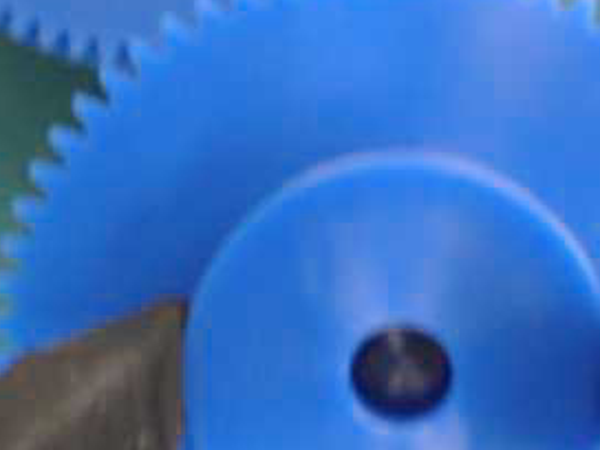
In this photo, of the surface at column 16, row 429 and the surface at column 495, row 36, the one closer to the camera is the surface at column 16, row 429.
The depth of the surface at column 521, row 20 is 6.3in.
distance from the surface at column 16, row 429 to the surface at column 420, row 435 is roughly 2.2in
